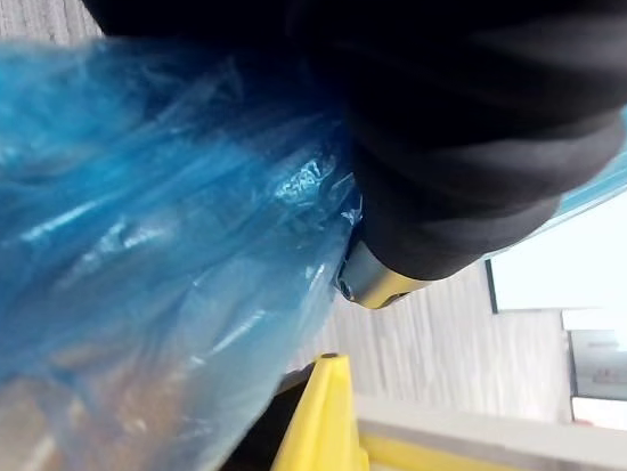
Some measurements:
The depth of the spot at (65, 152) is 0.11 meters.
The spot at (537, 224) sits 0.08 meters from the camera.
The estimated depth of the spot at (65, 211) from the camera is 0.11 meters.
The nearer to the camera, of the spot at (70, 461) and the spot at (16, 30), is the spot at (70, 461).
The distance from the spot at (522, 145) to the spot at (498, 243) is 0.03 meters.
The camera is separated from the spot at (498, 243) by 0.08 meters.
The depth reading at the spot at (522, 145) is 0.06 meters.
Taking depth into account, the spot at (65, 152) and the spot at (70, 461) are 0.10 meters apart.
